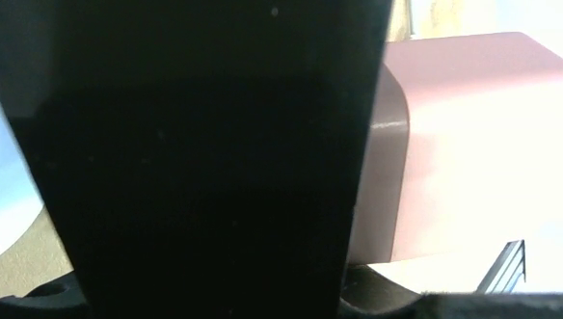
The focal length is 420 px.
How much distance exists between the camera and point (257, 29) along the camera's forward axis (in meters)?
0.04

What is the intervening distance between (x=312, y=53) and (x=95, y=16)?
0.061ft

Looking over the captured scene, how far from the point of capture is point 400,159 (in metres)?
0.07

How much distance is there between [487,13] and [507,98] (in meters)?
0.57

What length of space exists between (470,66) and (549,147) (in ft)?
0.06

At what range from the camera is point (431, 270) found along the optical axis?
1.696 feet

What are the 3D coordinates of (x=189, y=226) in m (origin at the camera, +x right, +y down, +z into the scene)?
(-0.010, 0.007, 0.046)

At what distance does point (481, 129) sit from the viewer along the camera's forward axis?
0.07 m

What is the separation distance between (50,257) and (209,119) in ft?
0.68

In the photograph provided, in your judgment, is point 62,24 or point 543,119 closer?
point 62,24

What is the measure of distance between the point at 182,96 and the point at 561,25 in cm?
67.5

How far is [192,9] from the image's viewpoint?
33mm

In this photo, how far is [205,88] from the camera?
37 millimetres

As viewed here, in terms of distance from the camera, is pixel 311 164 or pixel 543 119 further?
pixel 543 119

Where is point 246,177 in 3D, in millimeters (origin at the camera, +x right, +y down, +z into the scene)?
(-4, 2, 43)

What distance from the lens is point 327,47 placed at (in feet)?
0.12

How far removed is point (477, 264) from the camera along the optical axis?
627 millimetres

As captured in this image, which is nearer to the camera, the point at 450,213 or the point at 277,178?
the point at 277,178

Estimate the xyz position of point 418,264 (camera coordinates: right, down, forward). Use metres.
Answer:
(0.158, 0.121, 0.493)

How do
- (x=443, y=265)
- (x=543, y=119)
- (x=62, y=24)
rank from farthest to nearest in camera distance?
(x=443, y=265) > (x=543, y=119) > (x=62, y=24)

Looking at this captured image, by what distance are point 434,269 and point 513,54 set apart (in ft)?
1.63

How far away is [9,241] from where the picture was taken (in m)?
0.17

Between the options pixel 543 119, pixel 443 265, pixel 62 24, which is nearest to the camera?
pixel 62 24
